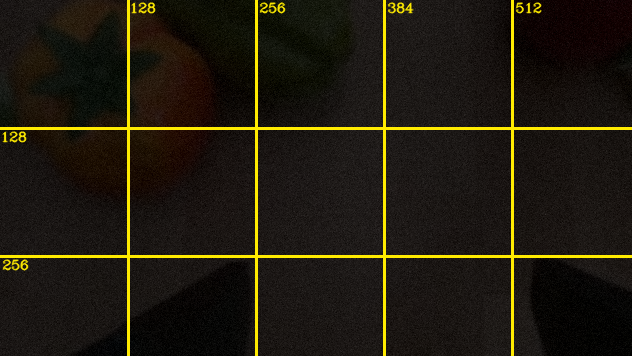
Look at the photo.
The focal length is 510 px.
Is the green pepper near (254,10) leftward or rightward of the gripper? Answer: left
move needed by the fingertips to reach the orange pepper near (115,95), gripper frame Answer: left by 9 centimetres, up by 3 centimetres and forward by 9 centimetres
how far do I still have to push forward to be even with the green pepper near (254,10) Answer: 13 centimetres
